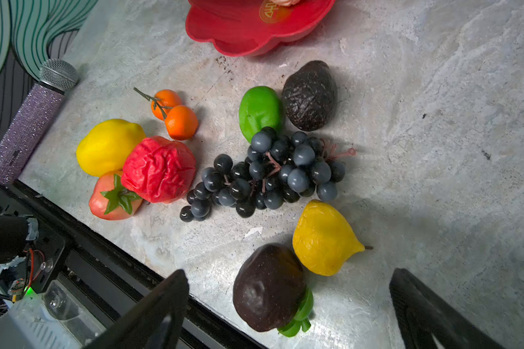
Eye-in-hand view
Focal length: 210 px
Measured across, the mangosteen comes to 51 mm.
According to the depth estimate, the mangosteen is 150 mm from the camera.
